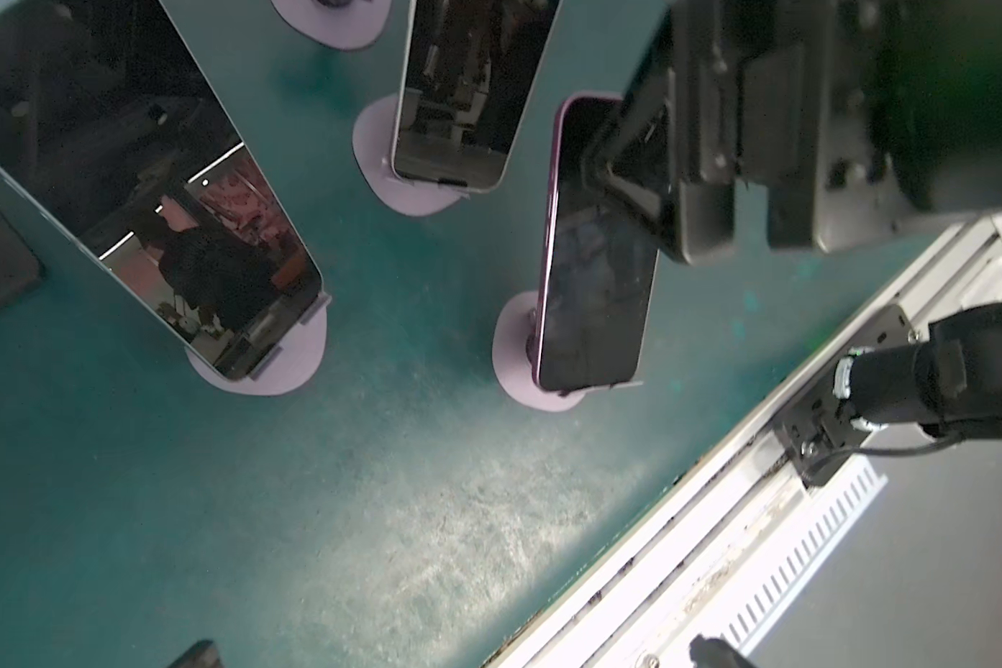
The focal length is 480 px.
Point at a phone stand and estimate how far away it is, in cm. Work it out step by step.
Position in the image: (339, 19)
Edge pixels: (280, 15), (388, 15)
Size in pixels = 388 - 280 = 108 px
Actual size ≈ 7.5 cm
Distance = focal length · actual size / size in pixels = 480 · 7.5 / 108 = 33.3 cm
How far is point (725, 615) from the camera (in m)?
0.376
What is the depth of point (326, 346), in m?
0.314
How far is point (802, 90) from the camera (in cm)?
11.1
